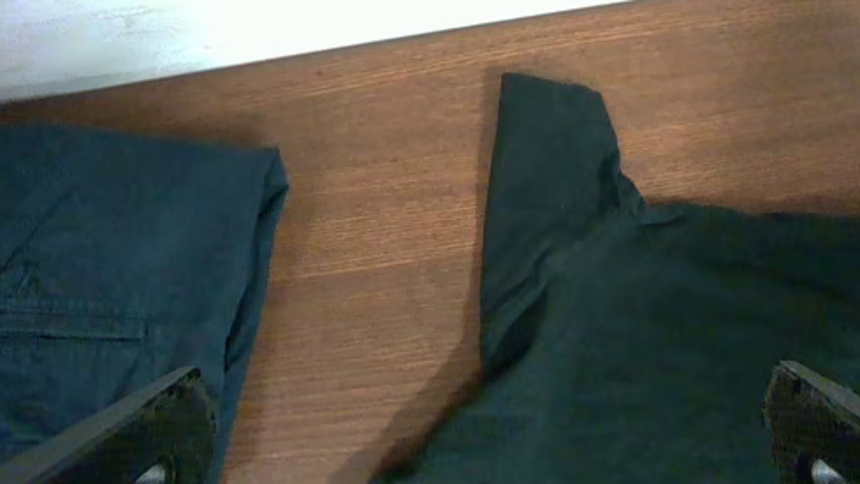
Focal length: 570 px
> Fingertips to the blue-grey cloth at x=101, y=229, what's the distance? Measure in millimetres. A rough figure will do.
Around 310 mm
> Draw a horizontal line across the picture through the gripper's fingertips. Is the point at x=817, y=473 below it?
Yes
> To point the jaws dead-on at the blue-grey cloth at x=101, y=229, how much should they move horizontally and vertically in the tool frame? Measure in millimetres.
Left 218 mm / down 85 mm
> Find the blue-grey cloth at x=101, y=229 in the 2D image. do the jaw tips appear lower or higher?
Lower
